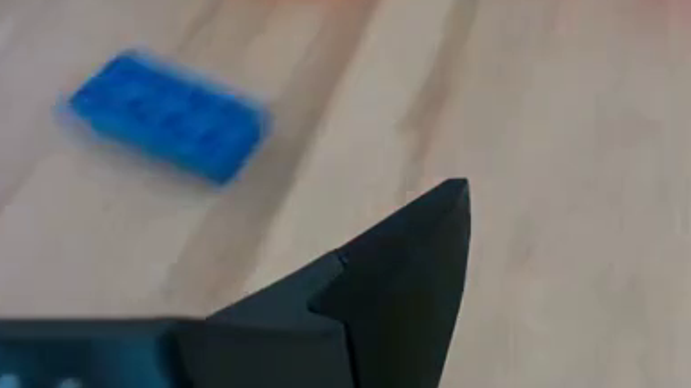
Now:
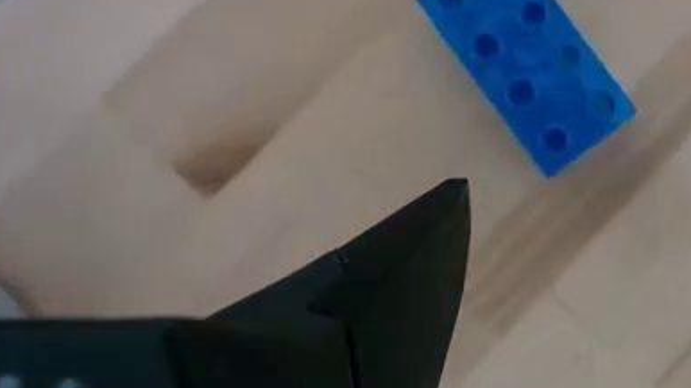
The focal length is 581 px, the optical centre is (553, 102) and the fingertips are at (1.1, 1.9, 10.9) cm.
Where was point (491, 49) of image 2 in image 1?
[139, 105]
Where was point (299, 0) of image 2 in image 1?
out of view
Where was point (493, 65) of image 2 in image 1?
[145, 118]
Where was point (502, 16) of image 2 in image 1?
[142, 90]
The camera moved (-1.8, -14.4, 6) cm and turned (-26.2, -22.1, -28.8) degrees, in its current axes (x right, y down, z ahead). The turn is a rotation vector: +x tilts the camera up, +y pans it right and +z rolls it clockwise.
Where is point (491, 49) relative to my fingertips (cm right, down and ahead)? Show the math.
In image 1: (139, 105)
Lens distortion: small
With the camera's turn undone = (139, 105) rotated by (26.2, 22.1, 28.8) degrees = (482, -303)
Shift in y = -303 - 49 = -352 px
Pixels from centre = -303 - 102 = -405 px
Depth = (focal length * move down - pixels from centre * move ahead) / shift = (581 * (-14.4) - (-405) * 6) / (-352) = (-8366.4 - (-2430)) / (-352) = -5936.4 / (-352) = 16.9 cm
Right of the camera = (x - centre x) * depth / focal length = (491 - 553) * 16.9 / 581 = -1.8 cm
Down from the camera = (y - centre y) * depth / focal length = (49 - 102) * 16.9 / 581 = -1.5 cm
Offset = (right, down, depth) - fingertips = (-1.8, -1.5, 16.9) - (1.1, 1.9, 10.9) = (-2.9, -3.4, 6.0) cm
Would closing now pinch that exact spot? no
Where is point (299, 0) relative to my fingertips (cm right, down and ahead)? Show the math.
In image 1: out of view, so can't triangulate
Depth by eye ≈ 18.6 cm
Right of the camera = (x - centre x) * depth / focal length = (299 - 553) * 18.6 / 581 = -8.1 cm
Down from the camera = (y - centre y) * depth / focal length = (0 - 102) * 18.6 / 581 = -3.3 cm
Offset = (right, down, depth) - fingertips = (-8.1, -3.3, 18.6) - (1.1, 1.9, 10.9) = (-9.2, -5.2, 7.7) cm
Would closing now pinch that exact spot? no
